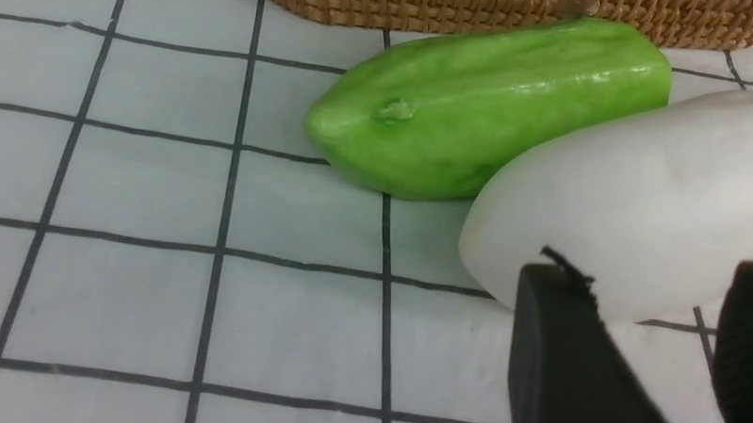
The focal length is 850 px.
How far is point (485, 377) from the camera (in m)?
0.22
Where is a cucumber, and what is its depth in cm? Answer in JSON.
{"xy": [460, 98], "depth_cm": 23.5}
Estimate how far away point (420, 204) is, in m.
0.26
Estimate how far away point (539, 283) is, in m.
0.11
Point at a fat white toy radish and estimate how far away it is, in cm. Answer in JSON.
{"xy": [690, 187], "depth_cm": 21.0}
